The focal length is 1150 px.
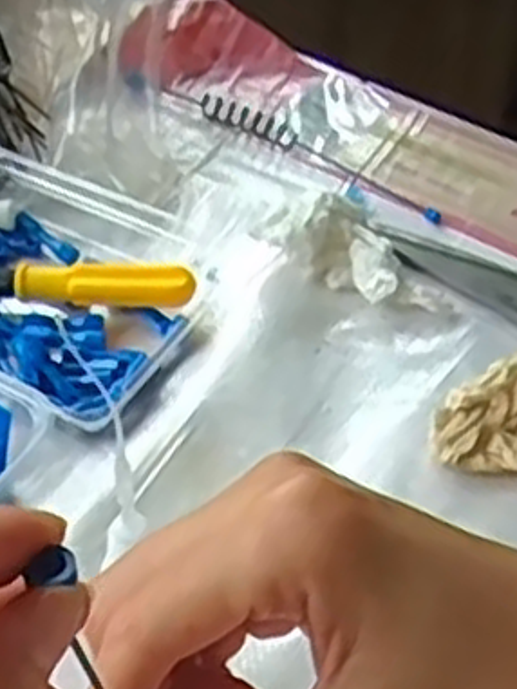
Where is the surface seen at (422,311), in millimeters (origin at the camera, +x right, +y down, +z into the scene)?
(73, -14, 530)

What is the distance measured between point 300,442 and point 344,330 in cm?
7.1

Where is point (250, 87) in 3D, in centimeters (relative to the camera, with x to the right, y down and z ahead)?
(-0.5, -14.2, 66.3)

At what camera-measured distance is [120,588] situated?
256 millimetres

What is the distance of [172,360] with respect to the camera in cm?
51.4

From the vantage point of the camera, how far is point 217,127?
0.635m

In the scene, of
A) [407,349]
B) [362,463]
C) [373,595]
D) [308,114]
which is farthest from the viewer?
[308,114]

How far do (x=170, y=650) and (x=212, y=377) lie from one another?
27.2 cm

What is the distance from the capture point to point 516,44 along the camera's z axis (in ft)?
6.110

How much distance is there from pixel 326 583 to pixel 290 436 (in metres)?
0.252

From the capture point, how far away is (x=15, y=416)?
0.470 metres

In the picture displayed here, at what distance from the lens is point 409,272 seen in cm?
54.2

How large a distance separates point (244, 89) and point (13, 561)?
1.661 ft

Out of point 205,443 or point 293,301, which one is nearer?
point 205,443

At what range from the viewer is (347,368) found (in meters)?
0.513

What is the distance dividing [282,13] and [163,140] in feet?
4.262

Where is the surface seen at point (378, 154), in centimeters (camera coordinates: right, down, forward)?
(6.0, -9.6, 61.0)

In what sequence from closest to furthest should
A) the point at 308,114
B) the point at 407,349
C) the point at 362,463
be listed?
the point at 362,463 < the point at 407,349 < the point at 308,114

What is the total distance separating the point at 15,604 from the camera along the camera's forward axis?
7.37 inches

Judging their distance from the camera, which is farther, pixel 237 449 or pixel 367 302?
pixel 367 302

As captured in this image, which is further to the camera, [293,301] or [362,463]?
[293,301]

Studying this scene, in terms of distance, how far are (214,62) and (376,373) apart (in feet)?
0.831

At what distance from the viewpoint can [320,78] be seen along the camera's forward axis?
0.665 meters
